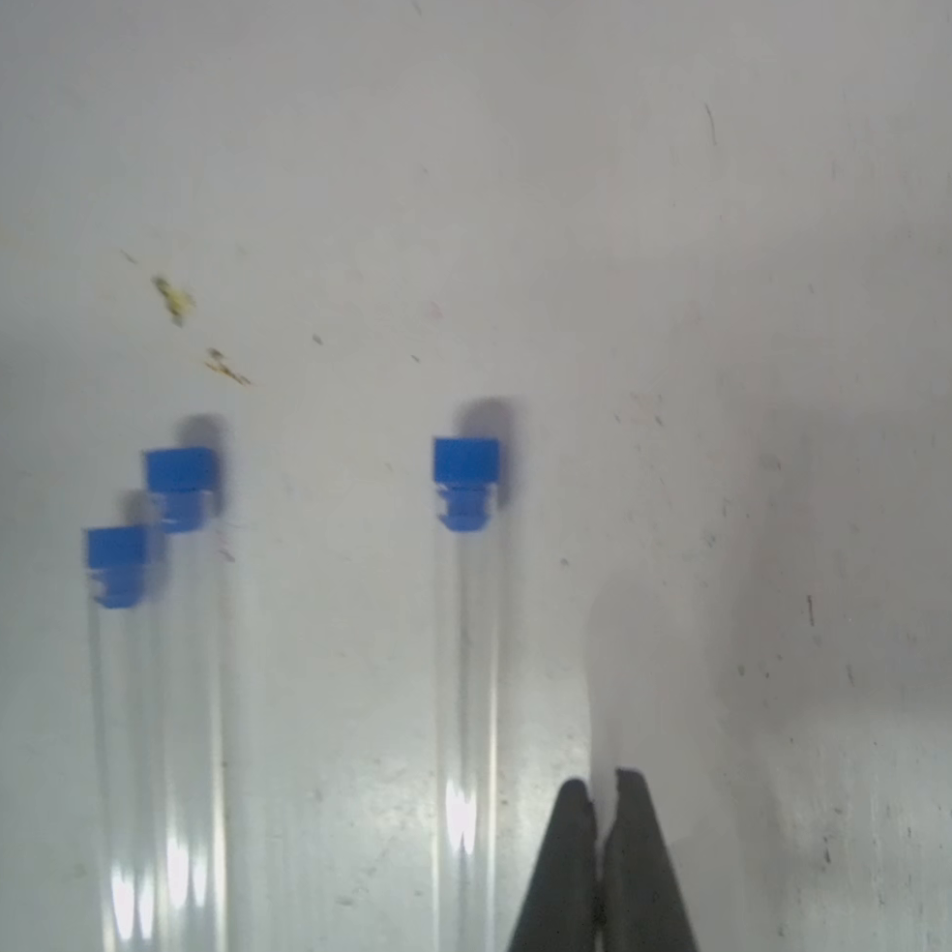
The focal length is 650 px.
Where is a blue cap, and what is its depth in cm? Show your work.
Position in the image: (117, 544)
Endpoints: (118, 526), (118, 608)
Size in the image = 608 - 526 = 82 px
Actual size: about 2.0 cm
Distance from the camera = focal length * actual size / size in the image = 650 * 2.0 / 82 = 15.9 cm
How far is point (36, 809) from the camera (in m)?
0.180
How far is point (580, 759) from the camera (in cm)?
14.4
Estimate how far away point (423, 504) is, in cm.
15.4
